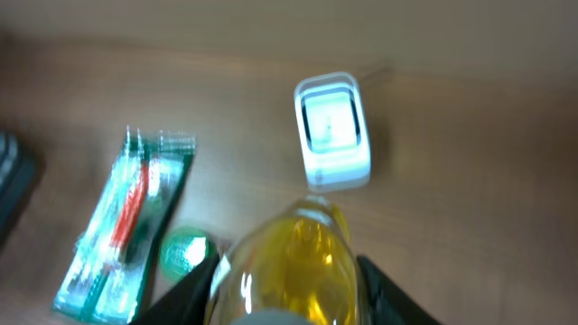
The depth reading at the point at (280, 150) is 47.6 cm.
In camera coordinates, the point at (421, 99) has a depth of 46.8 cm.
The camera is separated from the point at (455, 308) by 35.1 cm.
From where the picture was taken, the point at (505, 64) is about 42.8 cm away.
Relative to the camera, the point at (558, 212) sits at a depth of 37.3 cm.
